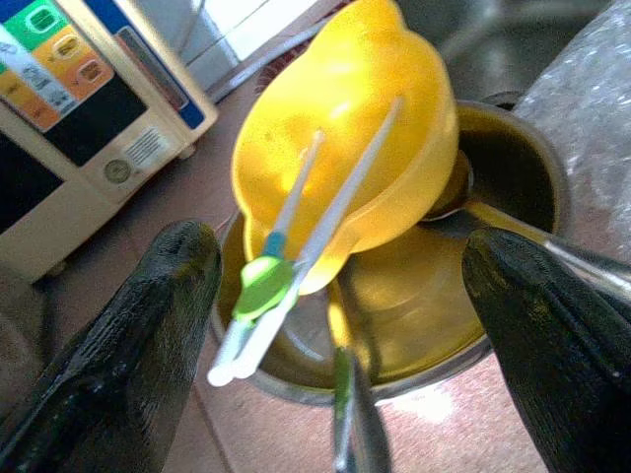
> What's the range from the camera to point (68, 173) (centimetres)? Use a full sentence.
The camera sees point (68, 173) at a depth of 30.2 centimetres.
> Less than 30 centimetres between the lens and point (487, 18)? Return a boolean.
false
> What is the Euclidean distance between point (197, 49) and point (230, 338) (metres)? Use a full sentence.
Between point (197, 49) and point (230, 338), the distance is 0.441 metres.
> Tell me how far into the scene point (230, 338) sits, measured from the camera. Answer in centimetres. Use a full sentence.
The estimated depth of point (230, 338) from the camera is 13.6 centimetres.
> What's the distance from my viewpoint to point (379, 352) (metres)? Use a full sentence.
In this image, the depth of point (379, 352) is roughly 0.163 metres.
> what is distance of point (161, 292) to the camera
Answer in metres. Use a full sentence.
Point (161, 292) lies at roughly 0.070 metres from the camera.
